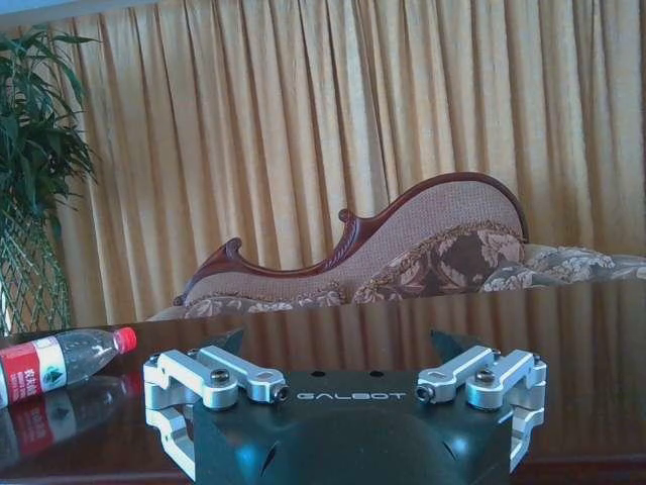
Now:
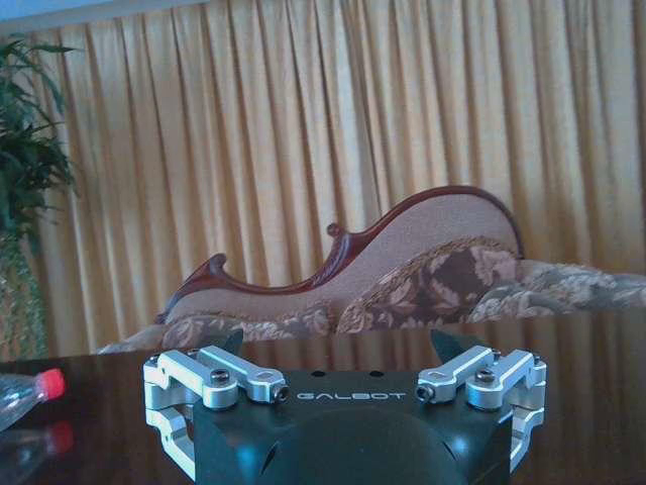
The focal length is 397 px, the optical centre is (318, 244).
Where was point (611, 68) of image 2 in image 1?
[617, 55]
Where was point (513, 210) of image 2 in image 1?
[518, 196]
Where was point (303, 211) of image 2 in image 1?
[313, 198]
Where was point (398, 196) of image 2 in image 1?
[406, 183]
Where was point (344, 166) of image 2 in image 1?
[354, 153]
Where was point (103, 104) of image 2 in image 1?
[118, 93]
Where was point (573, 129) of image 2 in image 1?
[579, 117]
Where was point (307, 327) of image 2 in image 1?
[320, 308]
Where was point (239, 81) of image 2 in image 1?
[251, 70]
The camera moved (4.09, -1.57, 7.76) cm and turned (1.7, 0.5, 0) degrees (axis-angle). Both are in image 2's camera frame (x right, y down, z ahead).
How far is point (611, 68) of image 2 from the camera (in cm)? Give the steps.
Same point in image 1: (617, 55)
Lens distortion: small
Without the rotation = (617, 55) rotated by (-1.7, -0.5, 0) degrees = (608, 70)
Parallax in x = 608 - 611 = -3 px, too small to triangulate
Depth by eye ≈ 215.5 cm
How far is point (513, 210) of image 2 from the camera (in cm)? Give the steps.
Same point in image 1: (518, 196)
Lens distortion: small
Without the rotation = (518, 196) rotated by (-1.7, -0.5, 0) degrees = (513, 208)
Parallax in y = 208 - 210 = -2 px, too small to triangulate
Depth by eye ≈ 222.7 cm
